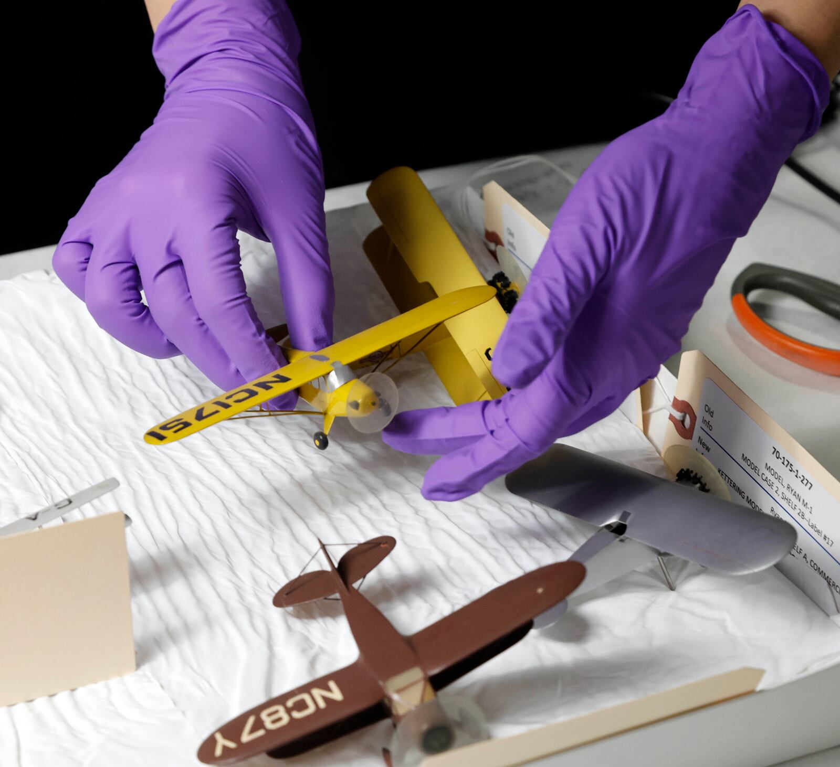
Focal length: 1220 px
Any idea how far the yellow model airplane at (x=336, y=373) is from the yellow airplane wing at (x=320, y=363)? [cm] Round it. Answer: approximately 1 centimeter
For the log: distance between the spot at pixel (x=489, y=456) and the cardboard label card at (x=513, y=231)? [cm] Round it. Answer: approximately 17 centimeters
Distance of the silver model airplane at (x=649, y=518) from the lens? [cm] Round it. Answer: approximately 46 centimeters
